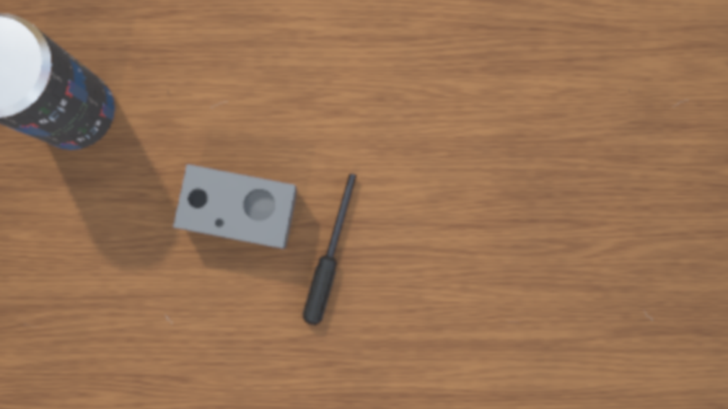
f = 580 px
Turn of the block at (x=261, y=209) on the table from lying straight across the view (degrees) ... 11
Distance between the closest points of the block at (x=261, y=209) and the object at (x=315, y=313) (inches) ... 1
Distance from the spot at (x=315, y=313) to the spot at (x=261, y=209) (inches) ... 4
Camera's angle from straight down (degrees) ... 7
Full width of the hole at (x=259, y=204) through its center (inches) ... 1
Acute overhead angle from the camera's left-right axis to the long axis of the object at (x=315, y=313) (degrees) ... 74
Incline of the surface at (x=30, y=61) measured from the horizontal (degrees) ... 0
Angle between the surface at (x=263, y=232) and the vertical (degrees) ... 90
